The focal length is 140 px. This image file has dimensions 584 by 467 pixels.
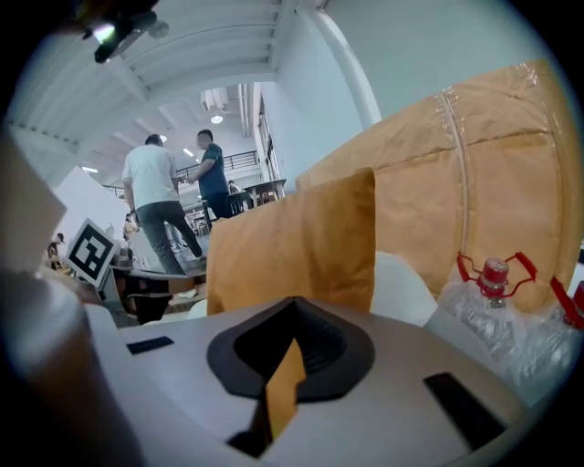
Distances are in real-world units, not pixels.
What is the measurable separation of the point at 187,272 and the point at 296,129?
2.215 meters

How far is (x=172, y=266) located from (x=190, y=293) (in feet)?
1.042

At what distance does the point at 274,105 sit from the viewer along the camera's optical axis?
2.007 meters

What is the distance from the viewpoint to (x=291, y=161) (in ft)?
6.370

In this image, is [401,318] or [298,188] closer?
[401,318]

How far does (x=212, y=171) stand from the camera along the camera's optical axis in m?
1.598

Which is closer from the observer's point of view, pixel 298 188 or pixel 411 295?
pixel 411 295

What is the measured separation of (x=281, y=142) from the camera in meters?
2.196

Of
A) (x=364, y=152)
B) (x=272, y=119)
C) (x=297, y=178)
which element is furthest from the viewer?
(x=272, y=119)

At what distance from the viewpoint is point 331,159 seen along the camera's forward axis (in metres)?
0.930

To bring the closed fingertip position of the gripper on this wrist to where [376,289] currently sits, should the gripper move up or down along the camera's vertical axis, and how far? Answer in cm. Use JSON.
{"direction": "down", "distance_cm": 7.2}

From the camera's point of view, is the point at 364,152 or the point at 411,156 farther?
the point at 364,152

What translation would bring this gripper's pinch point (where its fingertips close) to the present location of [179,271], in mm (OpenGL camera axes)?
(-1027, -345, -928)

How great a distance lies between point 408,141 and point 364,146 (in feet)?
0.831

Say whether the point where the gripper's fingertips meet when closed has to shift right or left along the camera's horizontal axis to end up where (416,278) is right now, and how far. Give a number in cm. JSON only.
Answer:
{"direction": "right", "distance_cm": 25.0}

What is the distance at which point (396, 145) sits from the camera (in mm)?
449

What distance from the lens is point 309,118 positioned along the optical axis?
1110 mm

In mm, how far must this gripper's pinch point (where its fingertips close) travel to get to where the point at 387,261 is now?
253

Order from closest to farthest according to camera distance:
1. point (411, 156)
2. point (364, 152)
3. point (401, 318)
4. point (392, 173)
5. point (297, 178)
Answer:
point (401, 318)
point (411, 156)
point (392, 173)
point (364, 152)
point (297, 178)

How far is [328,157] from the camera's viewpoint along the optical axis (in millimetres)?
964

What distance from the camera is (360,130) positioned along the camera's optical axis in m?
0.637

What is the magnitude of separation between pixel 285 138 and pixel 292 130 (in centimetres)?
39.8

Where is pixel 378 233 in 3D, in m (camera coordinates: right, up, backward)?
(0.480, -0.026, -0.688)

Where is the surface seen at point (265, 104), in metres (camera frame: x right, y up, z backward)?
(-0.587, 2.873, -2.524)

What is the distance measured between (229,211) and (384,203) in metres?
1.895

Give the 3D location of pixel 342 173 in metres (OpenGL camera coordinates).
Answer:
(0.343, 0.366, -0.854)

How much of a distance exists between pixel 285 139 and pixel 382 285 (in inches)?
91.34
